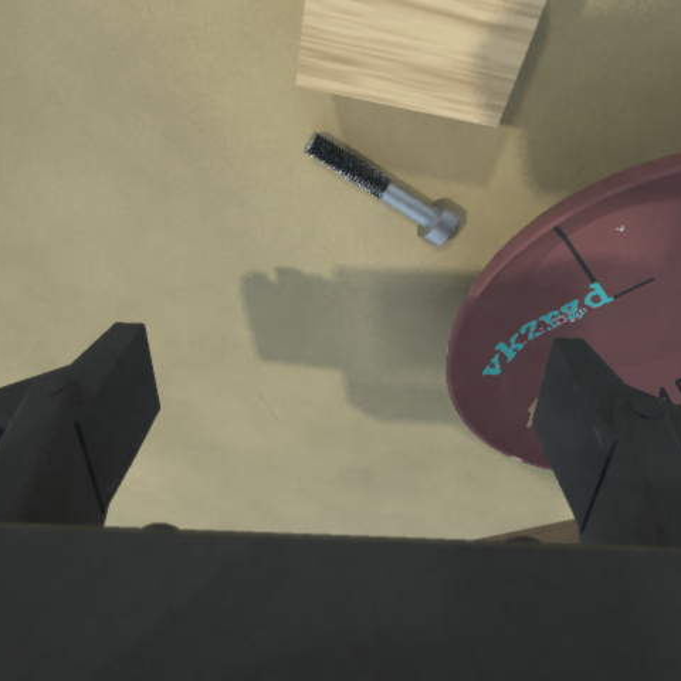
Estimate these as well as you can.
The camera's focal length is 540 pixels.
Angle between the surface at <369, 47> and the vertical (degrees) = 90°
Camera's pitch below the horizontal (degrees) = 45°
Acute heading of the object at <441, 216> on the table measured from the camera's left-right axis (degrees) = 32°
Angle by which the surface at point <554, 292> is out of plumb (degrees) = 90°
